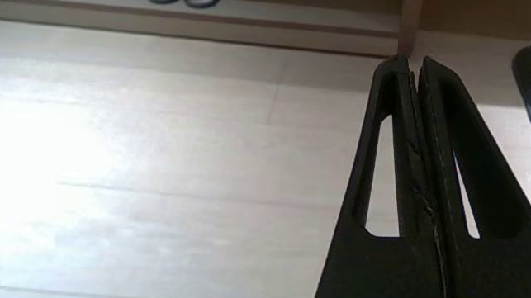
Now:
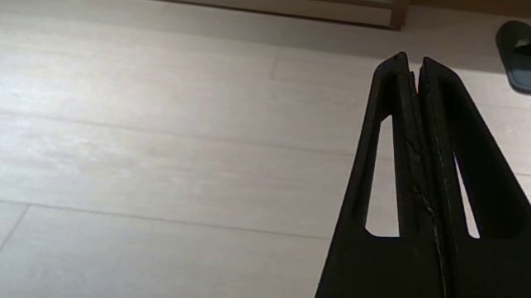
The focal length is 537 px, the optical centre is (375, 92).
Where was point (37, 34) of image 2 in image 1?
[14, 78]
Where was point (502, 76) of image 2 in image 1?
[521, 111]
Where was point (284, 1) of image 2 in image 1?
[281, 32]
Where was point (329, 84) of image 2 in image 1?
[331, 127]
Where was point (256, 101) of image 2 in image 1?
[252, 151]
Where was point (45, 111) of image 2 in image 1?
[18, 171]
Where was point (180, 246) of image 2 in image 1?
out of view
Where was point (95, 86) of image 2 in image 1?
[75, 138]
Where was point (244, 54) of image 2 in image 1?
[239, 94]
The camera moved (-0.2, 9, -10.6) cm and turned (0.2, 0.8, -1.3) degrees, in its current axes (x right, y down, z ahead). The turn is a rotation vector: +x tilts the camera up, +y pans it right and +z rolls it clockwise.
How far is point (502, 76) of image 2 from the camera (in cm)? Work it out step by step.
Match in image 1: (521, 111)
Lens distortion: small
Without the rotation = (521, 111) rotated by (-0.2, -0.8, 1.3) degrees = (513, 116)
Disparity in y = 116 - 76 = 40 px
Pixels from centre = 116 - 92 = 24 px
Depth = (focal length × move down - pixels from centre × move ahead) / disparity = (537 × 9 - 24 × (-10.6)) / 40 = (4833 - (-254.4)) / 40 = 5087.4 / 40 = 127.2 cm
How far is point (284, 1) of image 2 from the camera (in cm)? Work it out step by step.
Match in image 1: (281, 32)
Lens distortion: small
Without the rotation = (281, 32) rotated by (-0.2, -0.8, 1.3) degrees = (275, 32)
Disparity in y = 32 - 1 = 31 px
Pixels from centre = 32 - 92 = -60 px
Depth = (focal length × move down - pixels from centre × move ahead) / disparity = (537 × 9 - (-60) × (-10.6)) / 31 = (4833 - 636) / 31 = 4197 / 31 = 135.4 cm
